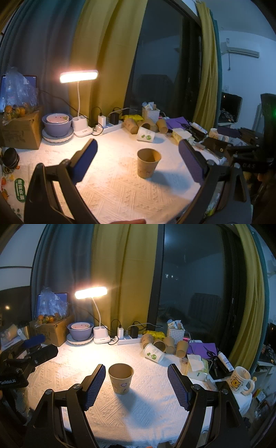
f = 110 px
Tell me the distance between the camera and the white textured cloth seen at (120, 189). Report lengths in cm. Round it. 23 centimetres, roughly.
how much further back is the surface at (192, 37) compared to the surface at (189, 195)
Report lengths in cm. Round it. I'd say 75 centimetres.
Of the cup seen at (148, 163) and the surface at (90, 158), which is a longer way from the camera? The more distant is the cup seen at (148, 163).
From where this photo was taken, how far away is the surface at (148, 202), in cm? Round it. That's 20 centimetres.
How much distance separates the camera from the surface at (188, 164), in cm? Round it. The surface at (188, 164) sits about 9 centimetres away.
